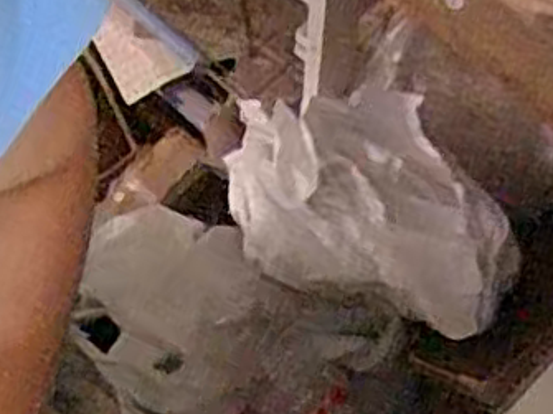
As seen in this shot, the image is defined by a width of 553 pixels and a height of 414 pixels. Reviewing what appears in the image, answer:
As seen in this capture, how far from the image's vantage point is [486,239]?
0.735 meters

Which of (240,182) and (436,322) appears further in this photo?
(240,182)

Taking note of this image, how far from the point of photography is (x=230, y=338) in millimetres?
767

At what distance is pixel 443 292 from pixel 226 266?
17.4 cm

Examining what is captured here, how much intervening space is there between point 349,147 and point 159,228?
0.550ft

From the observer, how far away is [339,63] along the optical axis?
90.4 centimetres

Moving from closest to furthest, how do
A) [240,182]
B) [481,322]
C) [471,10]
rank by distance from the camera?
[471,10] < [481,322] < [240,182]

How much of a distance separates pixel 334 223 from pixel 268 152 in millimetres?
91

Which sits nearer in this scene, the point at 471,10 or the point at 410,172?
the point at 471,10

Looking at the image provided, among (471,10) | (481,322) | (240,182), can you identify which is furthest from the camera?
(240,182)

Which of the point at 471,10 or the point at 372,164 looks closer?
the point at 471,10

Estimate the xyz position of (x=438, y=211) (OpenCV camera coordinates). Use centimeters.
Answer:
(12.6, 0.4, 75.0)

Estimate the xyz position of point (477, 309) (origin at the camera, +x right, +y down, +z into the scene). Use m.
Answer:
(0.152, 0.078, 0.728)

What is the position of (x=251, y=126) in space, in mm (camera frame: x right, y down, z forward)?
(-25, -79, 935)

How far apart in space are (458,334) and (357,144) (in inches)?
6.79

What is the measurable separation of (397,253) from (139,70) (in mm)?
460

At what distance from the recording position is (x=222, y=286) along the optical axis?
2.537 feet

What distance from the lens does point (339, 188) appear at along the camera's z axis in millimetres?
750

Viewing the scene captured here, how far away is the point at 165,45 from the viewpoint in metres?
1.033

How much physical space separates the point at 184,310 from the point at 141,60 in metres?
0.403

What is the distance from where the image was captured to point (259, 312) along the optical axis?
2.557 feet

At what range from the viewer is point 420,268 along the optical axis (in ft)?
2.420

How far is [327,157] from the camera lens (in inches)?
29.66
